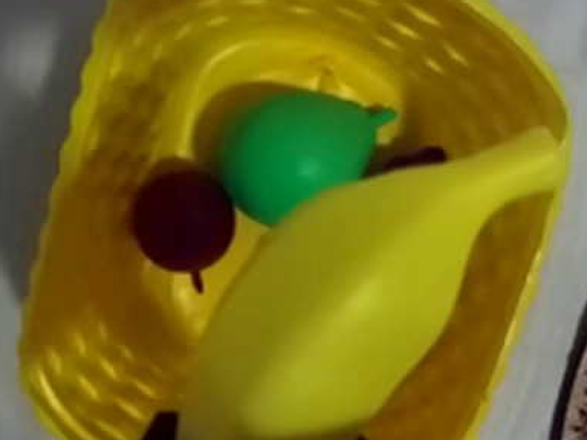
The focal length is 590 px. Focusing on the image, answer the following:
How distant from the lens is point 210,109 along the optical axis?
0.989 feet

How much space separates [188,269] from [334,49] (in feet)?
0.450

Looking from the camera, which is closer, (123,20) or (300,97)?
(123,20)

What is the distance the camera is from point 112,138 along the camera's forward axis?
239 millimetres

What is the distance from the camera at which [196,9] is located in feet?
0.843

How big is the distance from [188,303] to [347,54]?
0.510ft

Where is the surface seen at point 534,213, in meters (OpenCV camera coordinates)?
(0.097, -0.003, 0.225)

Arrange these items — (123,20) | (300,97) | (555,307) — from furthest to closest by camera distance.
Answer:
(555,307) > (300,97) > (123,20)

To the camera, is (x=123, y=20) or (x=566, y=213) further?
(x=566, y=213)

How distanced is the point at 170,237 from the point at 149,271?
1.19 inches

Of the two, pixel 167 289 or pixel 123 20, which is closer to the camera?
pixel 123 20

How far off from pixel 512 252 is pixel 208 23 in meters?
0.174

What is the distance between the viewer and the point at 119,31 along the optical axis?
20.6 cm

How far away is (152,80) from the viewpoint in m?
0.260

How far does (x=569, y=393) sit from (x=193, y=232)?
26.7cm

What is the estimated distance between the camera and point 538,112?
23.2 centimetres

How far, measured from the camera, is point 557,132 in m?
0.225

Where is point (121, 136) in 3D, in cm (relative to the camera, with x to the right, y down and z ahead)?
(-7.4, -3.7, 24.8)

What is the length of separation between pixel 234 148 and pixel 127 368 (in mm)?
114

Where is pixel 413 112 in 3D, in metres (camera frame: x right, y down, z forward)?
(0.065, -0.058, 0.309)

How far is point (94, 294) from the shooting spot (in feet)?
0.851

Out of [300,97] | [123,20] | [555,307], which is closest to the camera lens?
[123,20]

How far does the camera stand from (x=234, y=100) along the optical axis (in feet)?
0.996
